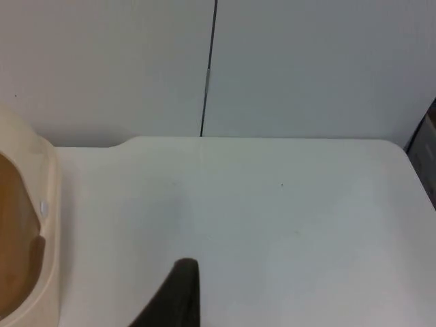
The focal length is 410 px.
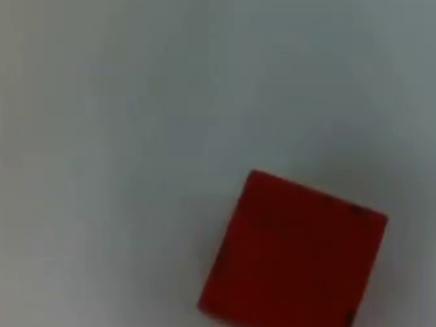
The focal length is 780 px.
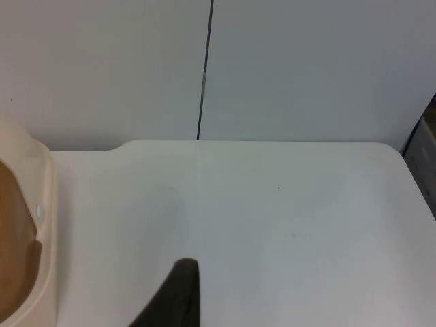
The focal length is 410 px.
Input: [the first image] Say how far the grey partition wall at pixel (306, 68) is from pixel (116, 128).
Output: 0.327m.
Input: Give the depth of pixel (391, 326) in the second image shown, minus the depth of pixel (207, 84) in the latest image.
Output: -0.353m.
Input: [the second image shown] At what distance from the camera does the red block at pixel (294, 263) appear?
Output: 0.252m.
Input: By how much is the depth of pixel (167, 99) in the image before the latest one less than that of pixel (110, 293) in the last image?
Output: 0.206m.
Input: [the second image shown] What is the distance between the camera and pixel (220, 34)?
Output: 0.334m.
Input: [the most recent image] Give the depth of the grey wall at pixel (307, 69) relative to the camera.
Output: 0.637m.
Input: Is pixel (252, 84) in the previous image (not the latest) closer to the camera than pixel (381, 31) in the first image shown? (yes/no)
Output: Yes.
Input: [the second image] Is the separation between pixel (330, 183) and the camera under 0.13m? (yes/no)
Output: No.
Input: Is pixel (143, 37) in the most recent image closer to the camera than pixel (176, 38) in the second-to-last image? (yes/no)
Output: No.
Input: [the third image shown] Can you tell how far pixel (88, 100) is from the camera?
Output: 0.647m.
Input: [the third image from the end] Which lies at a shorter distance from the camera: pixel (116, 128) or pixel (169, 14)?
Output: Pixel (169, 14).
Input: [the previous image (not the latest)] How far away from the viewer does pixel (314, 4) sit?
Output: 0.336m.
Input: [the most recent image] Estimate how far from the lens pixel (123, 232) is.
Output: 0.594m.
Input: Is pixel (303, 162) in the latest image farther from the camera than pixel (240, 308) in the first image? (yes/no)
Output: Yes.
